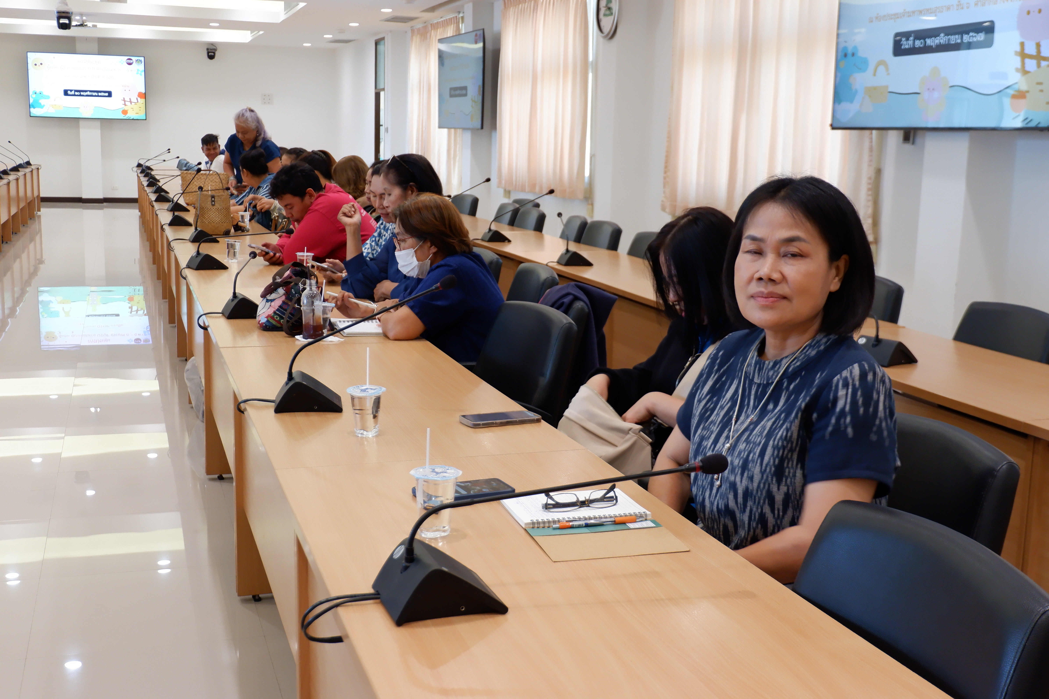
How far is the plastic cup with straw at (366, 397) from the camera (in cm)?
228.1
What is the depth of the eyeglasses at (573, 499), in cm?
184.1
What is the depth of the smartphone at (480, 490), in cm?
190.1
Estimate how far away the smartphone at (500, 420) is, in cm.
238.7
